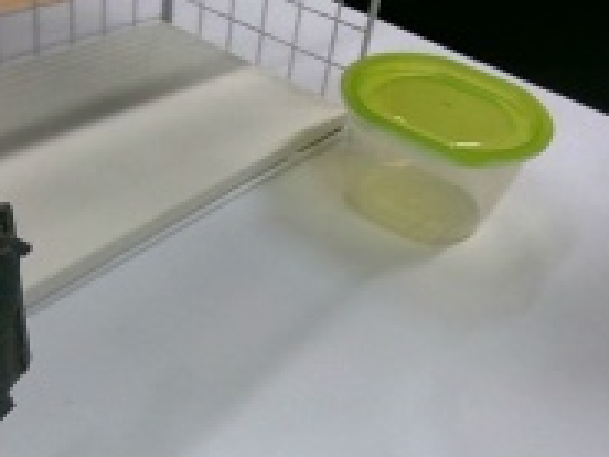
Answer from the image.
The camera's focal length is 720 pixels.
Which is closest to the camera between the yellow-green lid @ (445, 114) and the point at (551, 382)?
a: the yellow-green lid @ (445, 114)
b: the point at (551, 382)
b
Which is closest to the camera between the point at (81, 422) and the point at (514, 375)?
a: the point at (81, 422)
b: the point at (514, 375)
a
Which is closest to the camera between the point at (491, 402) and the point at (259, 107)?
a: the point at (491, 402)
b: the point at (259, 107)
a
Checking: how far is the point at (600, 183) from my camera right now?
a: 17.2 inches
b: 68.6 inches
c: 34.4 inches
a
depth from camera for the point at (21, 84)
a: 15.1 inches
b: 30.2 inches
a
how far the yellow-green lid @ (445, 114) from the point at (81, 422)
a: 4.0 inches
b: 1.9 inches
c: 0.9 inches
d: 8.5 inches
d
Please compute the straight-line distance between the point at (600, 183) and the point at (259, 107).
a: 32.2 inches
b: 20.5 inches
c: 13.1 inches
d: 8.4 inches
d
